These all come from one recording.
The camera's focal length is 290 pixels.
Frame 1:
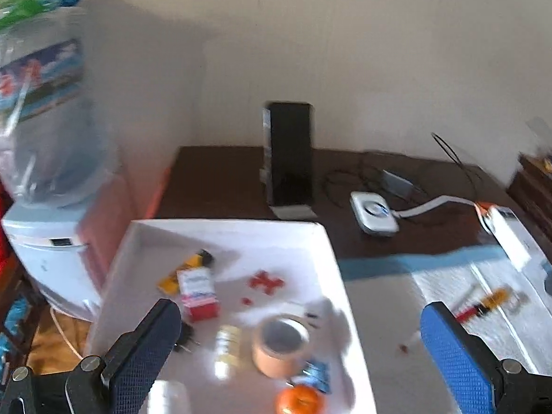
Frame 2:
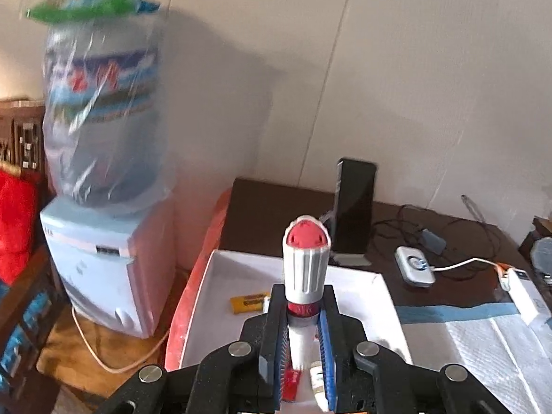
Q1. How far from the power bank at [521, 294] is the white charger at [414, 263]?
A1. About 27.7 cm

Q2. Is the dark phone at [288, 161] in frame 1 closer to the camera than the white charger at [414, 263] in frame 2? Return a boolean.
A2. True

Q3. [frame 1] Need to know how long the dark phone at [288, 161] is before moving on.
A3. About 15.9 cm

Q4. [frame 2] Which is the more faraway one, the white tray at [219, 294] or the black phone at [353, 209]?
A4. The black phone

